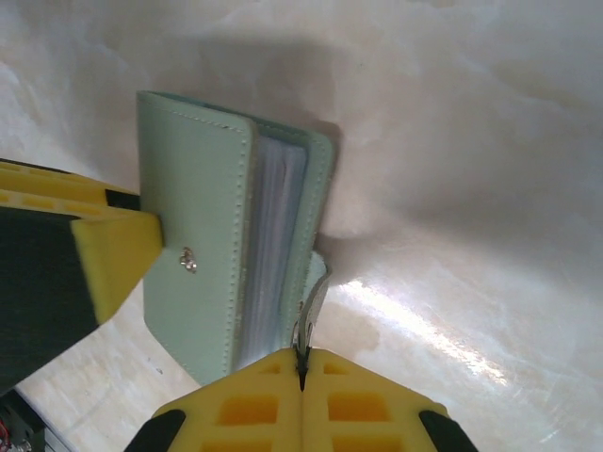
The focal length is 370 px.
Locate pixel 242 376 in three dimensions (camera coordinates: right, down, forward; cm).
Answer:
(-1.2, 3.0, 7.6)

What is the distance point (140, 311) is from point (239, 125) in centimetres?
15.3

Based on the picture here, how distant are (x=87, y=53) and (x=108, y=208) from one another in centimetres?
9.2

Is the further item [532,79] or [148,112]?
[148,112]

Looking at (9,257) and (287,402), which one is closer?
(287,402)

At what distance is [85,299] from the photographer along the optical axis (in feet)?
0.364

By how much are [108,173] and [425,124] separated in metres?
0.157

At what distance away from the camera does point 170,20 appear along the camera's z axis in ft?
0.468

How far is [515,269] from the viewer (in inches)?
4.28

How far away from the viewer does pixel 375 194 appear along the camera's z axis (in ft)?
0.404

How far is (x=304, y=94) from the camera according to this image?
125 millimetres

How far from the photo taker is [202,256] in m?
0.127

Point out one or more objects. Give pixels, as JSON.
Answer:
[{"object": "strap", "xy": [317, 290]}]

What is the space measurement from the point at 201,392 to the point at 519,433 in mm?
113

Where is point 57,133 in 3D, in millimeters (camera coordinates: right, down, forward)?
(-134, -53, 201)

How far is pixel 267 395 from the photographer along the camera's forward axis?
70mm

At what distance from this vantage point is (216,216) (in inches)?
4.61
